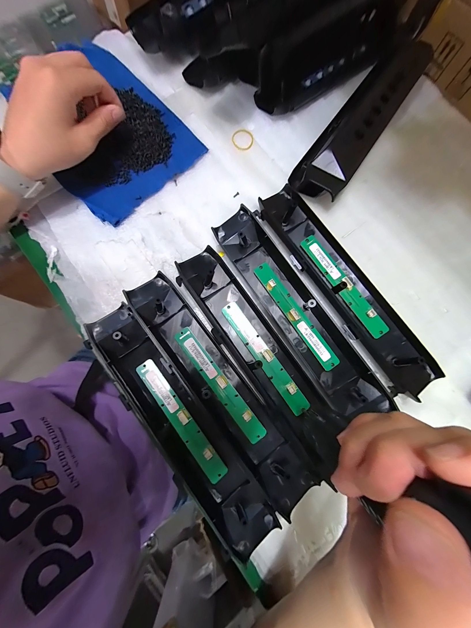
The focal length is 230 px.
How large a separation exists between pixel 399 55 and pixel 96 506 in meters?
0.598

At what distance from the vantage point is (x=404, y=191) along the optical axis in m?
0.309

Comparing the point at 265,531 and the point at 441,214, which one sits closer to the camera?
the point at 265,531

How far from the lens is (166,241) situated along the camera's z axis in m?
0.282

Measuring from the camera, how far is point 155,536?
0.909 meters

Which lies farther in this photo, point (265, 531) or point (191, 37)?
point (191, 37)

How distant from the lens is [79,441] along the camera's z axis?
0.825 ft

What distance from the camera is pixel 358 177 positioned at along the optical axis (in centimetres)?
30.6

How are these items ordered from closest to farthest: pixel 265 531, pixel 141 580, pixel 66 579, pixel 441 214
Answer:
pixel 66 579 → pixel 265 531 → pixel 441 214 → pixel 141 580

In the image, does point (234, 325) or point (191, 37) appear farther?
point (191, 37)

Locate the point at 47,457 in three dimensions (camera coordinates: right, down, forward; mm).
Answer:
(-175, 133, 215)

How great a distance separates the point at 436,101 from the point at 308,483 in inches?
21.27

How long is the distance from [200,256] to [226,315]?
76mm

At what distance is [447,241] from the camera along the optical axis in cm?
29.1

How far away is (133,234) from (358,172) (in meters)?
0.302

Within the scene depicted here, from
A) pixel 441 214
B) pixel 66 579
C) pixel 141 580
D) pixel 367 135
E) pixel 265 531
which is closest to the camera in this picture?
pixel 66 579

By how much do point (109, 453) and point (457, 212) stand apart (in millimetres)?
528

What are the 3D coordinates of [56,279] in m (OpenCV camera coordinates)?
(-0.214, -0.041, 0.278)

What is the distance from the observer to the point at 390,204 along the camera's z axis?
0.305 metres

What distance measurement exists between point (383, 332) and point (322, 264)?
10.1cm

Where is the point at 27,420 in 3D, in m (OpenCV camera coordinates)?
(-0.198, 0.101, 0.221)

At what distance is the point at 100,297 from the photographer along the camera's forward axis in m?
0.267

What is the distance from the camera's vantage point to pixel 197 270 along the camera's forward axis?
265 millimetres
